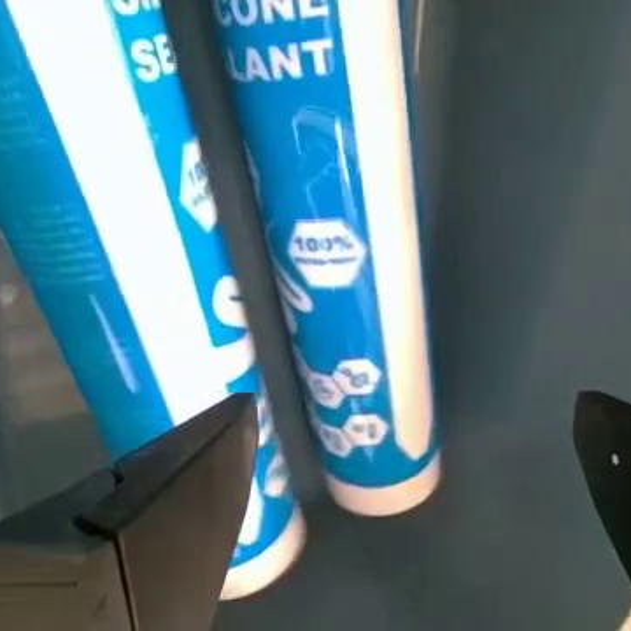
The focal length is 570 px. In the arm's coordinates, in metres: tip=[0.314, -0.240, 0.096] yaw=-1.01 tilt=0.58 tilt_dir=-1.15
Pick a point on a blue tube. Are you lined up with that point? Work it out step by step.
Blue tube: pixel (49, 70)
Going straight down, the gripper lands at: (278, 296)
Error right in the picture ~ -0.048 m
Error up in the picture ~ 0.061 m
Picture right, in the arm's axes = (cos(yaw), sin(yaw)) = (cos(-1.01), sin(-1.01)) = (0.532, -0.847)
Picture up, in the arm's axes = (-sin(yaw), cos(yaw)) = (0.847, 0.532)
Move = error right * picture right + error up * picture up = -0.048 * (0.532, -0.847) + 0.061 * (0.847, 0.532) = (0.026, 0.073) m
New position = tip + move = (0.314, -0.240) + (0.026, 0.073) = (0.340, -0.167) m
Distance to move = sqrt(0.026**2 + 0.073**2) = 0.077 m
Lined up (within 0.02 m)? 0.077 >= 0.02, so no
